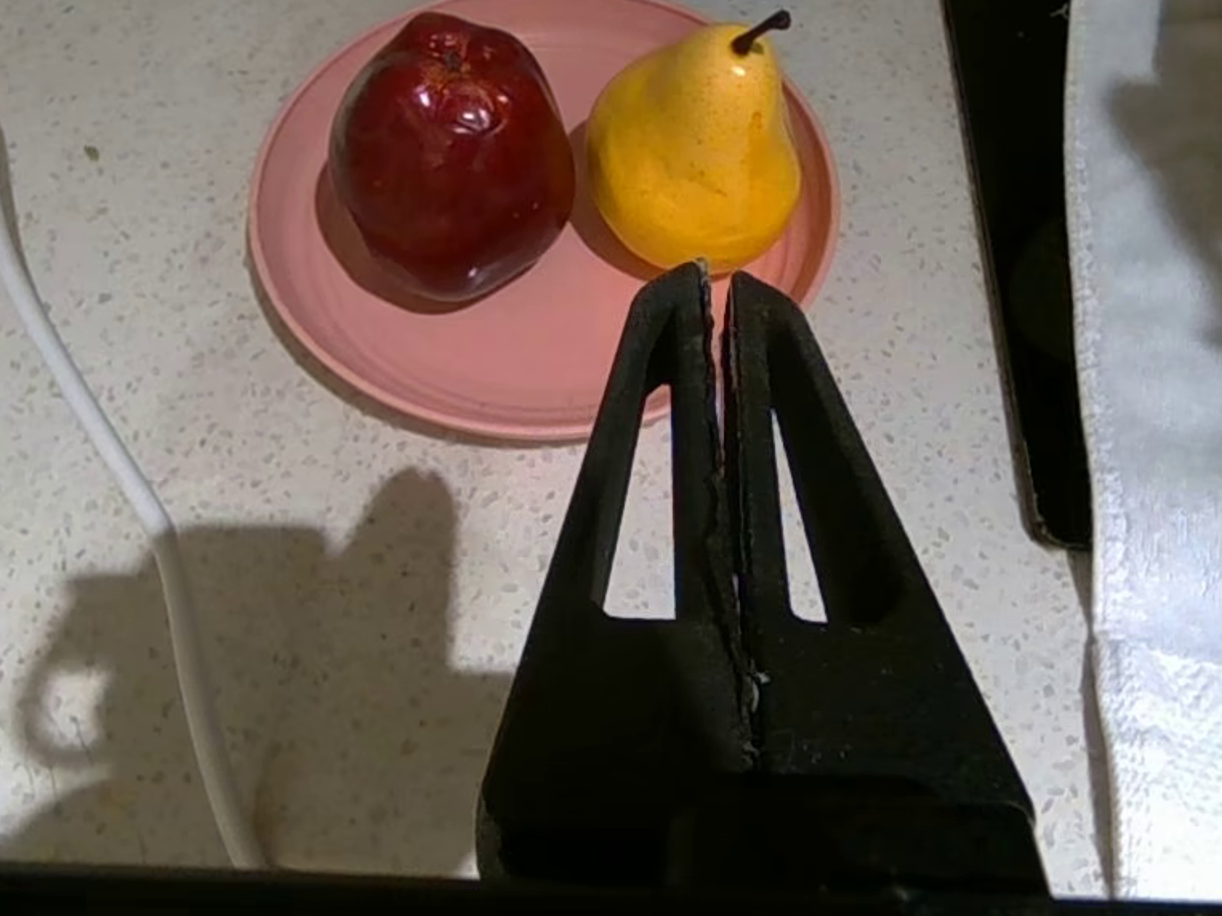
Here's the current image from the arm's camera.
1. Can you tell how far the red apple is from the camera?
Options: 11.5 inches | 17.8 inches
11.5 inches
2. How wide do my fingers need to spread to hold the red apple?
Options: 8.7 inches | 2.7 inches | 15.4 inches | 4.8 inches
2.7 inches
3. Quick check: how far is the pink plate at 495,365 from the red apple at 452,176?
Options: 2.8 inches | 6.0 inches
2.8 inches
